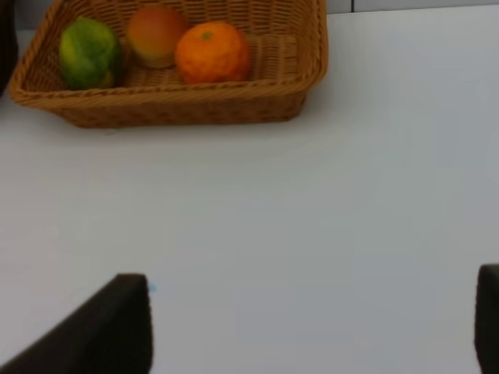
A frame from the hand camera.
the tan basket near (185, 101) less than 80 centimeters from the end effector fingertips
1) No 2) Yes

2

